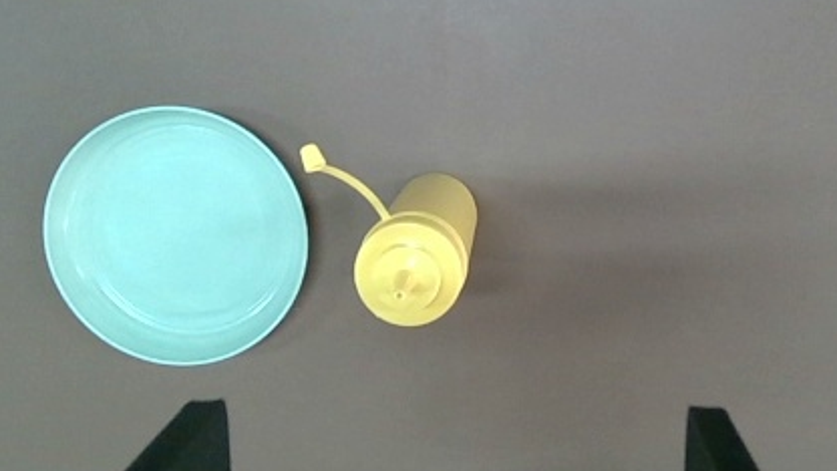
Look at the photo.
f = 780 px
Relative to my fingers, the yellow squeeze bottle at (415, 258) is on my left.
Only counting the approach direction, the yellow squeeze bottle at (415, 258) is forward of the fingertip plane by 10 in.
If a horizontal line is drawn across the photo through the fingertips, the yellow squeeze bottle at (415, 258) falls above it.
